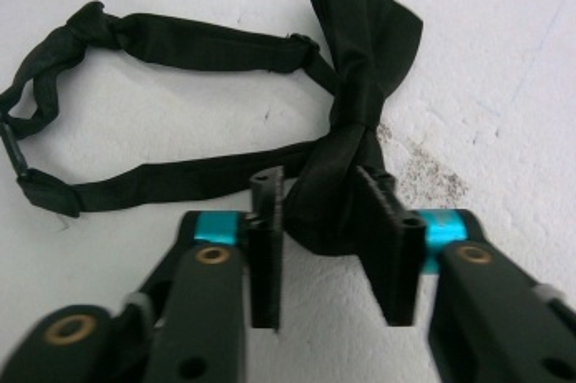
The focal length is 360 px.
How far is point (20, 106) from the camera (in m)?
0.124
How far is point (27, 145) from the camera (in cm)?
11.9
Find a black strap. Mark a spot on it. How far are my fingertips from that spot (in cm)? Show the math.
Where the fingertips would meet: pixel (310, 204), depth ≈ 11.2 cm
Black strap: pixel (370, 27), depth ≈ 12.2 cm
Forward = object depth - fingertip depth = 12.2 - 11.2 = 1.0 cm
Right of the fingertips ≈ 2.2 cm
Down from the fingertips ≈ -6.0 cm
Straight-line distance = √(forward² + right² + down²) = √(1.0² + 2.2² + (-6.0)²) = 6.5 cm
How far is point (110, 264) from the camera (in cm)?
11.1
